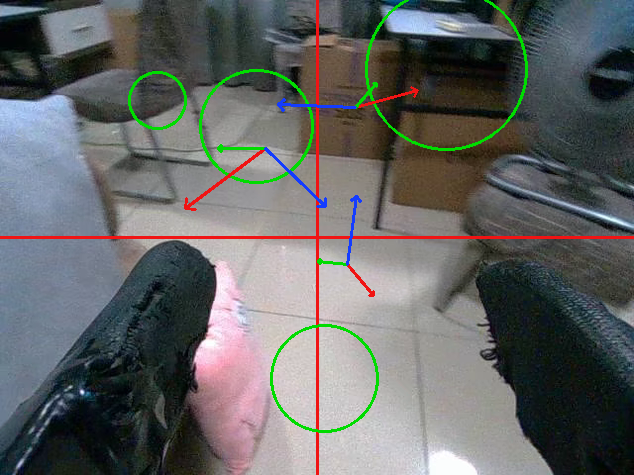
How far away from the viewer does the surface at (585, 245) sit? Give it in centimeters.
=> Approximately 80.3 centimetres
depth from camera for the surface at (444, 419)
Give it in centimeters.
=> Approximately 90.5 centimetres
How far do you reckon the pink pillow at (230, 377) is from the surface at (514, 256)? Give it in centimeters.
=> Approximately 65.3 centimetres
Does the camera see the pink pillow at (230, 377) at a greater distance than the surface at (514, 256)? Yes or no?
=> No
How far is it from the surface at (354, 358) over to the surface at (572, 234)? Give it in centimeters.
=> Approximately 57.1 centimetres
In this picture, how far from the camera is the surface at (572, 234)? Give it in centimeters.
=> Approximately 81.6 centimetres
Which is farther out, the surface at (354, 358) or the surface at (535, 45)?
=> The surface at (354, 358)
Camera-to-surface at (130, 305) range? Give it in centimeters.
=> Approximately 6.8 centimetres
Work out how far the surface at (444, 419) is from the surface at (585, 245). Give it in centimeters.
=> Approximately 47.5 centimetres
